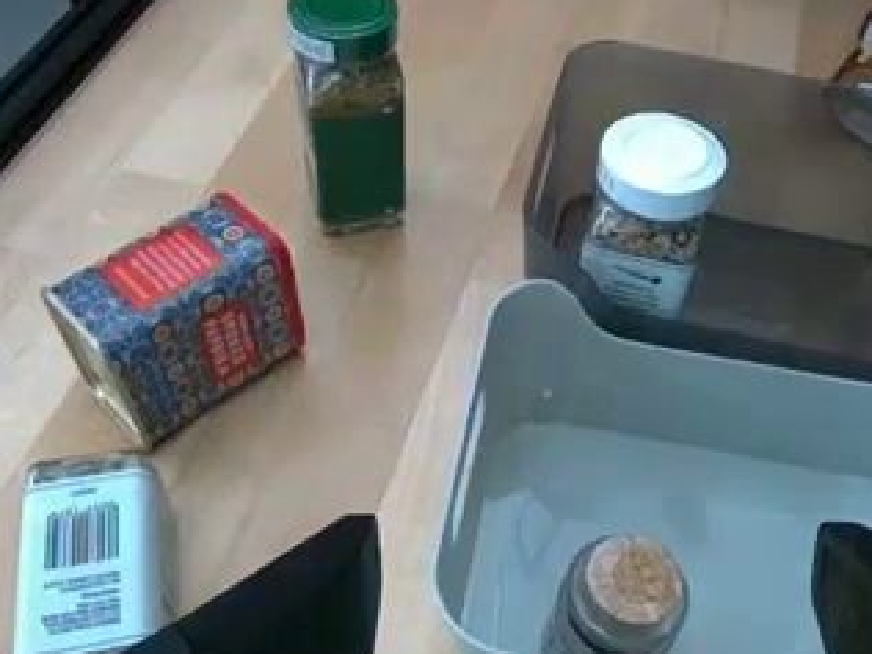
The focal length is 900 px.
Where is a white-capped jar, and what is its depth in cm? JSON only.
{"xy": [660, 153], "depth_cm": 31.3}
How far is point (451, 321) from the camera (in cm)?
41.0
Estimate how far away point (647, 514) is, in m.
0.36
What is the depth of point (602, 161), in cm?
31.1
